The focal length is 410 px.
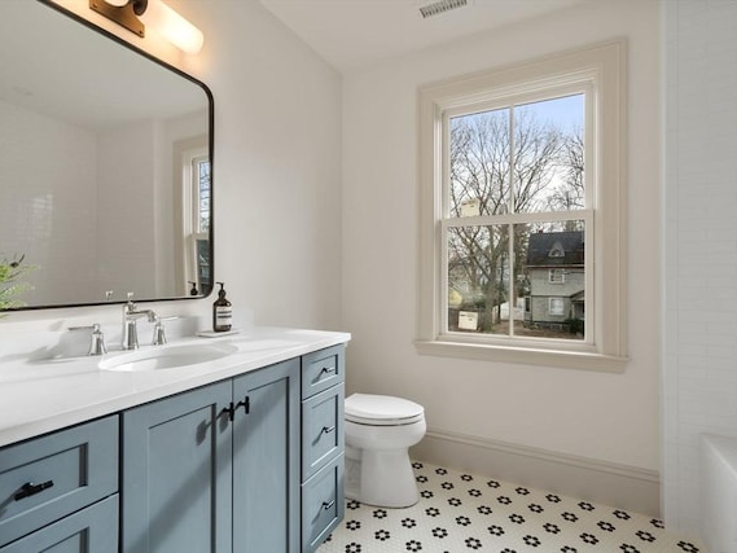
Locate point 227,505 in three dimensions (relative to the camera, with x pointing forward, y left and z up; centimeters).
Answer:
(123, 42, -68)

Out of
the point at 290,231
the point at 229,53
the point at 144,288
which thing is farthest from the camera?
the point at 290,231

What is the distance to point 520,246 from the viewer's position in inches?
93.1

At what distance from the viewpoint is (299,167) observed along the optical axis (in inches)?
95.5

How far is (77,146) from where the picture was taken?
1.42 meters

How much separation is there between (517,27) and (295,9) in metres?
1.22

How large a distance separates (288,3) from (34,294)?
71.1 inches

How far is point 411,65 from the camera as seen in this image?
2582mm

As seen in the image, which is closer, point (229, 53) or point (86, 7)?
point (86, 7)

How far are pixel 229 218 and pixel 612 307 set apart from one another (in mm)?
1942

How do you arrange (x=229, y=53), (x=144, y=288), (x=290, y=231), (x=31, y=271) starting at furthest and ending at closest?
(x=290, y=231) → (x=229, y=53) → (x=144, y=288) → (x=31, y=271)

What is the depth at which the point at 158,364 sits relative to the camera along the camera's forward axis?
4.90ft

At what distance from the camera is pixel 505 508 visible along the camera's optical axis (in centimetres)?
202

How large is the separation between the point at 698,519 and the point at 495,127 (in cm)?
219

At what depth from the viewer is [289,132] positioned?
235 centimetres

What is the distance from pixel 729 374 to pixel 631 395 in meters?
0.42

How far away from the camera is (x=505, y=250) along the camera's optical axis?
241 cm

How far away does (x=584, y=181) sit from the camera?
221 centimetres

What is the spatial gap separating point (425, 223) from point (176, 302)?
1.46m

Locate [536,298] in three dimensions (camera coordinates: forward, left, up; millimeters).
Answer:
(2315, -961, -126)

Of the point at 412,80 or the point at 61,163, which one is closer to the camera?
the point at 61,163

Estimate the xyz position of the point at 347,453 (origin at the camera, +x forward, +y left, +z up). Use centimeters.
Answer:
(215, 11, -93)
